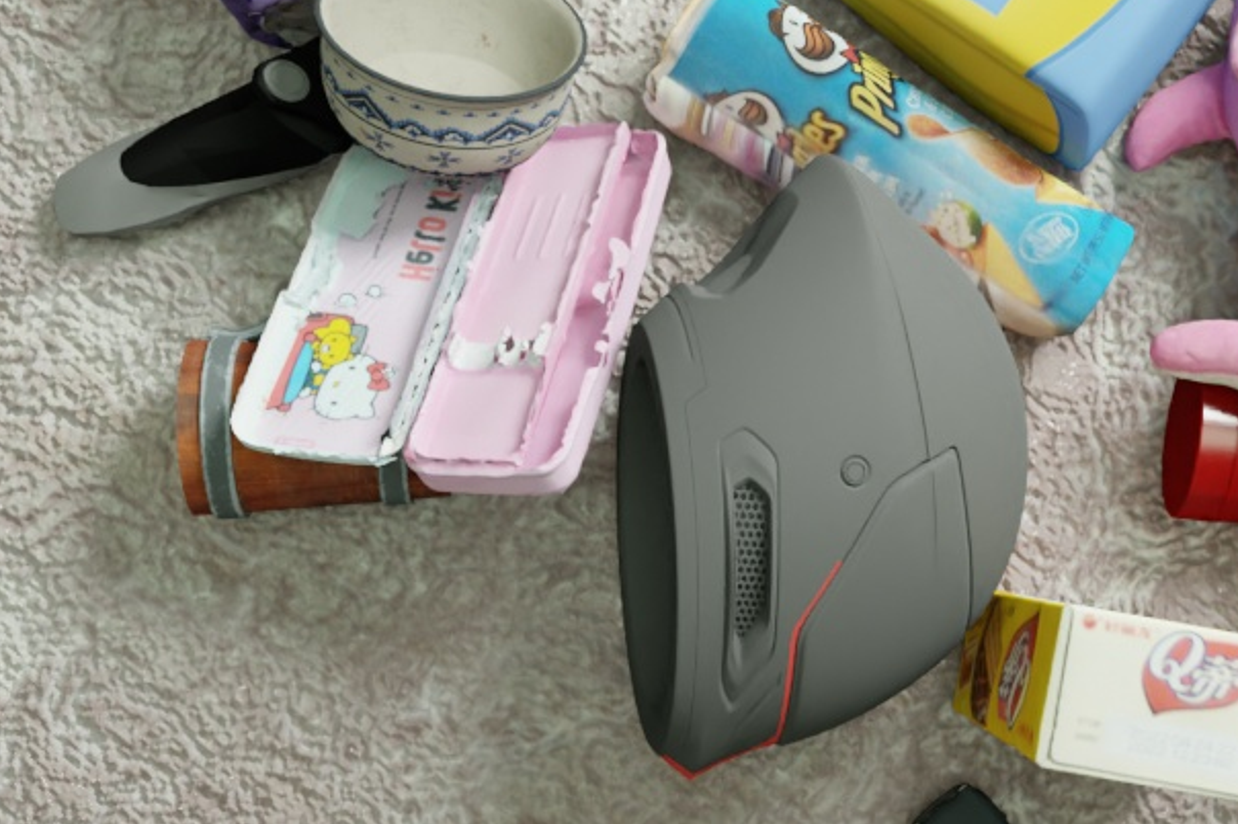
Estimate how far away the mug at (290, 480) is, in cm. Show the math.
Edge pixels: (182, 492), (443, 494)
True size ~ 11.8 cm
Size in the image = sqrt((443 - 182)**2 + (494 - 492)**2) = 261 px
Focal length ~ 1880 px
Distance from the camera = focal length * true size / size in the image = 1880 * 11.8 / 261 = 85.0 cm
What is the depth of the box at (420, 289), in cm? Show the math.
Edge pixels: (231, 369), (617, 369)
True size ~ 17.0 cm
Size in the image = 617 - 231 = 386 px
Distance from the camera = focal length * true size / size in the image = 1880 * 17.0 / 386 = 82.8 cm
